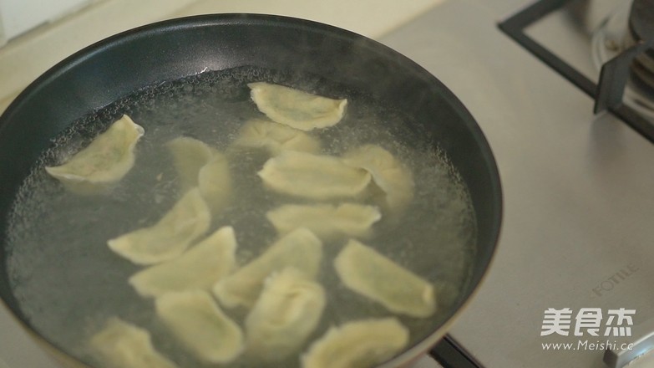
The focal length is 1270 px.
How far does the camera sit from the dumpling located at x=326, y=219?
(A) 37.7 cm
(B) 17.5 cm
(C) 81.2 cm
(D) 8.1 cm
C
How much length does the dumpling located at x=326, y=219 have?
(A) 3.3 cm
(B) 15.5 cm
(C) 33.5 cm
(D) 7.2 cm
D
